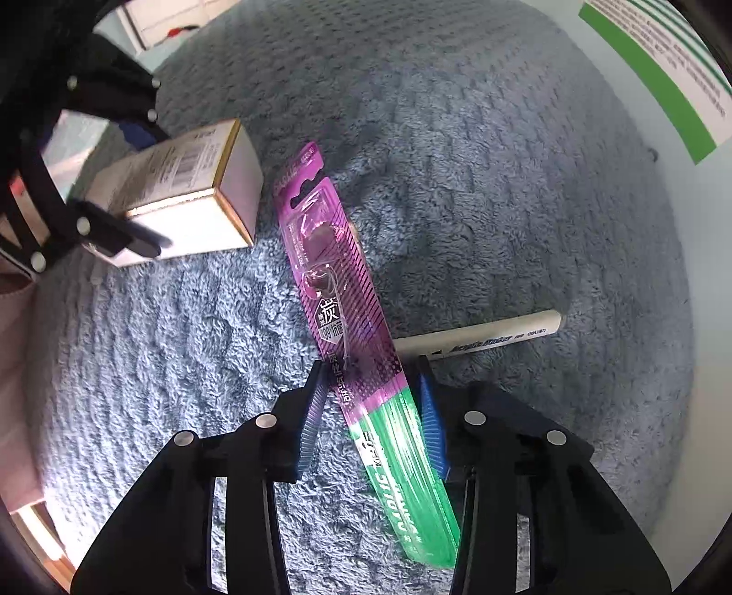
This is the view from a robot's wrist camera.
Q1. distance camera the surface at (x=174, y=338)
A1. 0.162 m

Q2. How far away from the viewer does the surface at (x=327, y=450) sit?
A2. 0.151 m

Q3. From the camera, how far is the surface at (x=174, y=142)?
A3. 0.120 m

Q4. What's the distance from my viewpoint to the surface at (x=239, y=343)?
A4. 0.163 m

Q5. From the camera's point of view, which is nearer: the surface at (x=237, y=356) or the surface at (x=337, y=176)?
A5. The surface at (x=237, y=356)

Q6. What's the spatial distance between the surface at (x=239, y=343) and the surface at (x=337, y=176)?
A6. 0.135 m

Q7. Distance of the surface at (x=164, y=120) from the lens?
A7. 0.196 m

